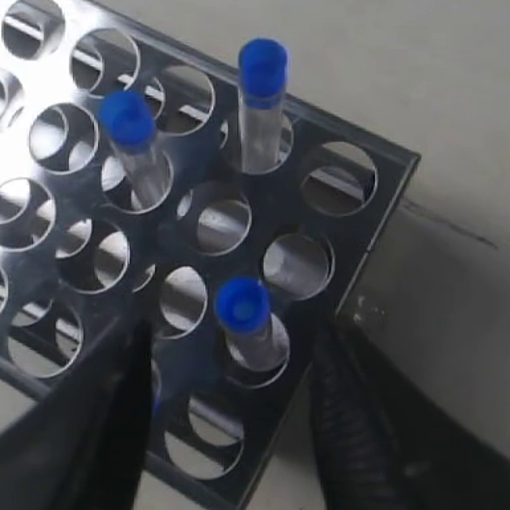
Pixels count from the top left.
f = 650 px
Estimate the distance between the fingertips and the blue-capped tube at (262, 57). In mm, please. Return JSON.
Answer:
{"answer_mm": 71}
